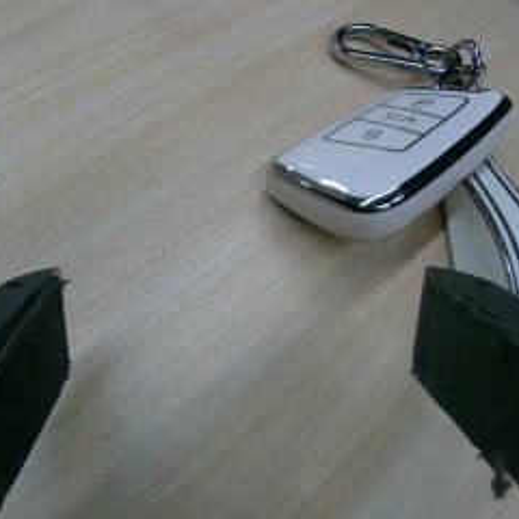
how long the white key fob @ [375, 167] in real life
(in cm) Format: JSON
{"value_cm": 6.7}
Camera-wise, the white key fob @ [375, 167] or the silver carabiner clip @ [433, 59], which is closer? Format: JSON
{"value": "white key fob"}
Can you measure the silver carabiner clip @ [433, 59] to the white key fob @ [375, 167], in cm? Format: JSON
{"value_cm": 7.6}
